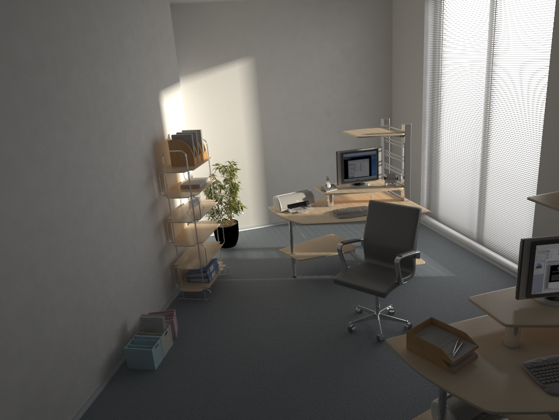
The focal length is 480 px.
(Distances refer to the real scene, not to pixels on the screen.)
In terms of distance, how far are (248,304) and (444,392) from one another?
2.56 metres

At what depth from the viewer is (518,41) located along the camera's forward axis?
4718 millimetres

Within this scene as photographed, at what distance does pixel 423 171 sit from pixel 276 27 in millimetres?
2703

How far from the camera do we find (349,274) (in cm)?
412

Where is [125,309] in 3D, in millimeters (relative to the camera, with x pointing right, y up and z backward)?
(-1322, -854, -4150)

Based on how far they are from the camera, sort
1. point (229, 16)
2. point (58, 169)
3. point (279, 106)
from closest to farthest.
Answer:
1. point (58, 169)
2. point (229, 16)
3. point (279, 106)

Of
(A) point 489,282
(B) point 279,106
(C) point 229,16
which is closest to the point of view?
(A) point 489,282

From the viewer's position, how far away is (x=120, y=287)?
408 cm

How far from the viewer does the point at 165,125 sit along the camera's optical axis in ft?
16.2

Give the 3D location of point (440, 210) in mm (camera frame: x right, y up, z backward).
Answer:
(2083, -11, -6272)

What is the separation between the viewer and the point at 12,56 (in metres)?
2.90

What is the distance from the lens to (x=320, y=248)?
5.35 m

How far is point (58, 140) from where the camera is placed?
3299mm

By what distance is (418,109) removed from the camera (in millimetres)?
6283

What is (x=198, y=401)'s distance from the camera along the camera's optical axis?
356 centimetres

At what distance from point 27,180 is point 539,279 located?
10.2 feet

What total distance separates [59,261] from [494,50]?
445cm

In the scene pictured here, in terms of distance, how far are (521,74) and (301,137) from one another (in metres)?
2.92

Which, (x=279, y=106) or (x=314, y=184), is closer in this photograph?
(x=279, y=106)

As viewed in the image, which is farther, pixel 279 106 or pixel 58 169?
pixel 279 106

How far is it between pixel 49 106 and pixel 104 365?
201 cm

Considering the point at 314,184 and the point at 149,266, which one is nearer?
the point at 149,266

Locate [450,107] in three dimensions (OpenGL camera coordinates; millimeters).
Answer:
(2032, 1219, -5766)
